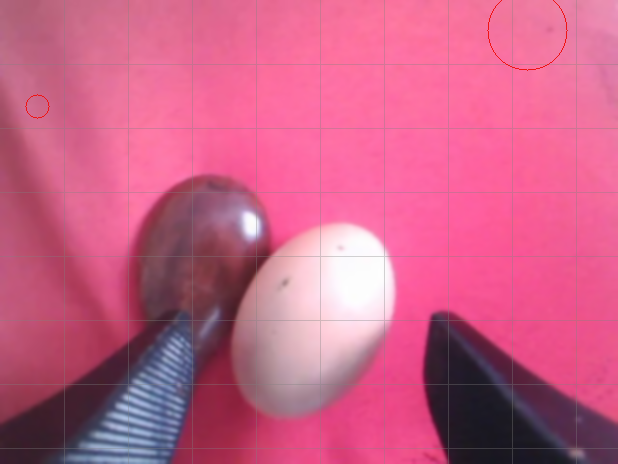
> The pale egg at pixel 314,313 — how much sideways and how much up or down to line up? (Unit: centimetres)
0.0 centimetres to the right; 0.8 centimetres up
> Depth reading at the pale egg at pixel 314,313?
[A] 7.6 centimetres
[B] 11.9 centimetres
[B] 11.9 centimetres
